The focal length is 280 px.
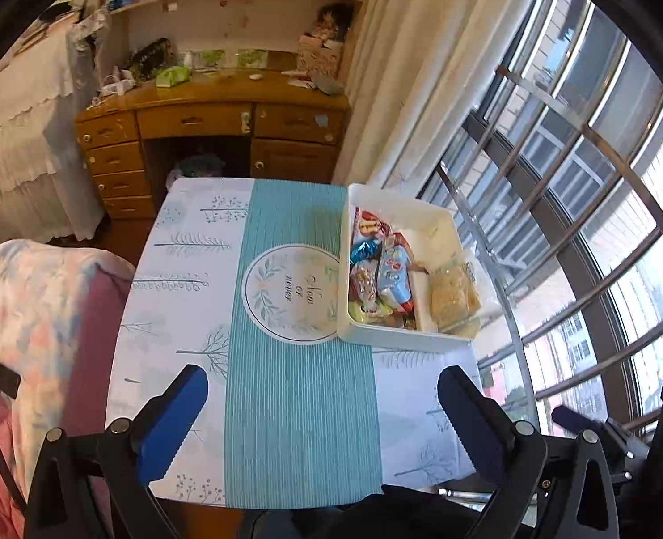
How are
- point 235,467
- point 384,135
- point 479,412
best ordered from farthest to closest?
point 384,135, point 235,467, point 479,412

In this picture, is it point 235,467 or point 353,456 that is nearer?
point 235,467

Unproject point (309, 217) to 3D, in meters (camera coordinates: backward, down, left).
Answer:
(-0.592, -0.114, 0.048)

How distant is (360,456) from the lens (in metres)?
0.34

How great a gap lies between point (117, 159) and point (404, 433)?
1.41 meters

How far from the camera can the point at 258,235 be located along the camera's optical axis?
0.53m

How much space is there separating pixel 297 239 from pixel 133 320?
34.7cm

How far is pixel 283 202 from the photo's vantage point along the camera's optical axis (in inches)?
23.74

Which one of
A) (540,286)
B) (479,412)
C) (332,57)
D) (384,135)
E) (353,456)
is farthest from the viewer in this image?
(332,57)

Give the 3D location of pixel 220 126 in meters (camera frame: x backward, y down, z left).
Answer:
(-0.895, -0.557, 0.417)

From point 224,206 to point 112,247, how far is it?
106.8cm

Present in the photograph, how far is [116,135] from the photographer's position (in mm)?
790

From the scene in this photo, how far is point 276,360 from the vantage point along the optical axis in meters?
0.40

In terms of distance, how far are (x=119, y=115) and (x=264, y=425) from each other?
1199mm

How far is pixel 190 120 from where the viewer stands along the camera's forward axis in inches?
33.30

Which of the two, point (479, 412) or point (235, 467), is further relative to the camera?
point (235, 467)

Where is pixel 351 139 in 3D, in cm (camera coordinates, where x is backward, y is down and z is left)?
(-88.8, -45.4, -7.2)

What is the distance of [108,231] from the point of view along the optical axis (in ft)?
3.77

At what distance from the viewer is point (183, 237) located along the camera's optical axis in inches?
19.34

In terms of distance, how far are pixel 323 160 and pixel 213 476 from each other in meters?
1.11

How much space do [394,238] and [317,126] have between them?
2.246ft

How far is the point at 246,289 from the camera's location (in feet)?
1.50

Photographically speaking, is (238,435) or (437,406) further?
(437,406)
